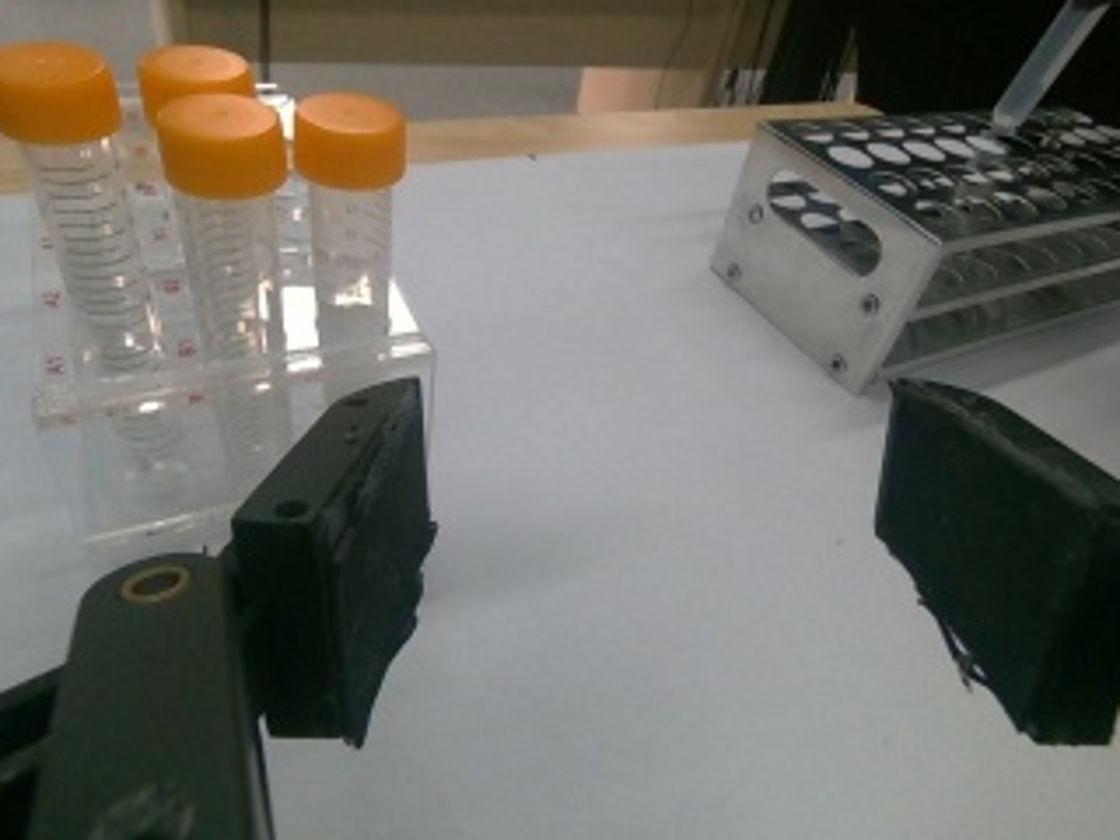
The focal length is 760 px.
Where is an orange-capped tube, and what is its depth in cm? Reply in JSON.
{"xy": [183, 68], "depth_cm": 14.4}
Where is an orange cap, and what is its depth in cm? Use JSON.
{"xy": [43, 78], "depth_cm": 13.2}
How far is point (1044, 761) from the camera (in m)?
0.203
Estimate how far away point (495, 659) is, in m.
0.198
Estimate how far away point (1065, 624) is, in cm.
7.2
